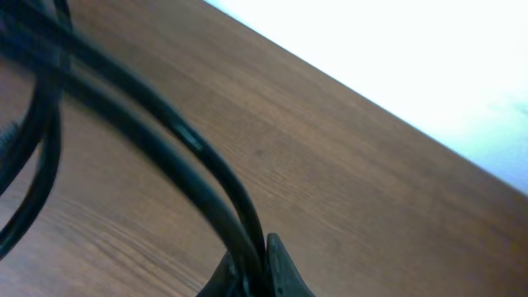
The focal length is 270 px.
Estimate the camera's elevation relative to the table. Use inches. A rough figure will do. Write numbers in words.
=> fifteen inches
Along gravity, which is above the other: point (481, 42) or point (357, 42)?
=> point (481, 42)
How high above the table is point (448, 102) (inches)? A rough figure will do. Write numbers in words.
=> three inches
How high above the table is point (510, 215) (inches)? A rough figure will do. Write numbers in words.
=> zero inches
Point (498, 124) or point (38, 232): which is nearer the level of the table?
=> point (38, 232)
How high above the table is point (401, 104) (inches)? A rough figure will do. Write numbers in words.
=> one inch
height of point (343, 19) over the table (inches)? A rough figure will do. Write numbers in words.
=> four inches
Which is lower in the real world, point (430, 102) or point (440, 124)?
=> point (440, 124)
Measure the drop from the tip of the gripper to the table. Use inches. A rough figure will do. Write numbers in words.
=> eleven inches
